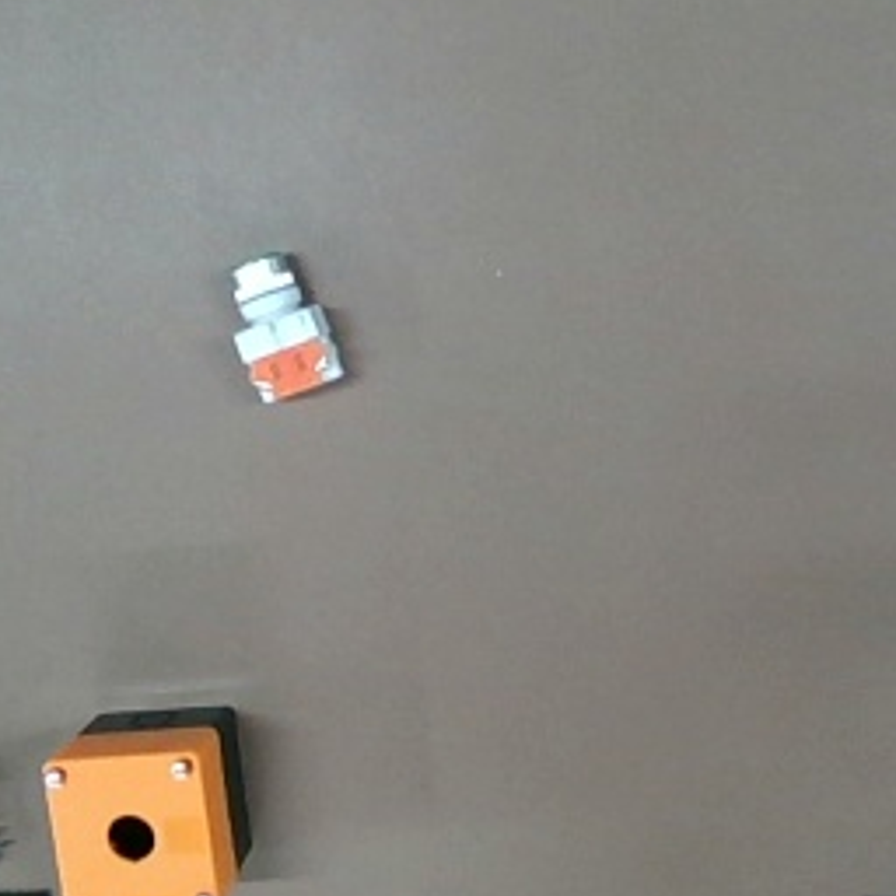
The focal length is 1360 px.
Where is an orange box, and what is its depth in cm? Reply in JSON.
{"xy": [148, 789], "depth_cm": 60.4}
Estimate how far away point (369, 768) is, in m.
0.659
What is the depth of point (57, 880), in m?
0.673
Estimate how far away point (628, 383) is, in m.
0.625
